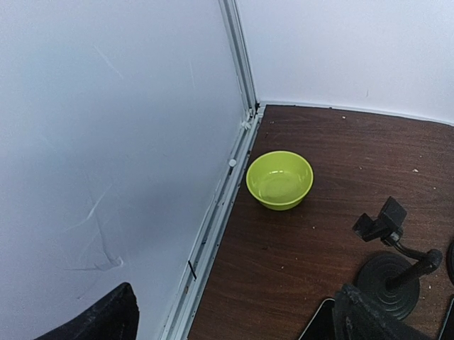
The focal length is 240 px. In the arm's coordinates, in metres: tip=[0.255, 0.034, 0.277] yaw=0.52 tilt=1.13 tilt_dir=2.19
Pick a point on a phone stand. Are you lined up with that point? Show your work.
Phone stand: pixel (388, 278)
Spot straight below the gripper: (272, 329)
Offset right in the picture ≈ 0.180 m
Offset up in the picture ≈ 0.049 m
Picture right, in the arm's axes = (cos(yaw), sin(yaw)) = (cos(0.52), sin(0.52)) = (0.868, 0.497)
Picture up, in the arm's axes = (-sin(yaw), cos(yaw)) = (-0.497, 0.868)
Move = offset right * picture right + offset up * picture up = 0.180 * (0.868, 0.497) + 0.049 * (-0.497, 0.868) = (0.132, 0.132) m
Target = tip + move = (0.255, 0.034) + (0.132, 0.132) = (0.387, 0.166) m
Distance to move = sqrt(0.132^2 + 0.132^2) = 0.187 m
Lined up (within 0.02 m)? 0.187 >= 0.02, so no
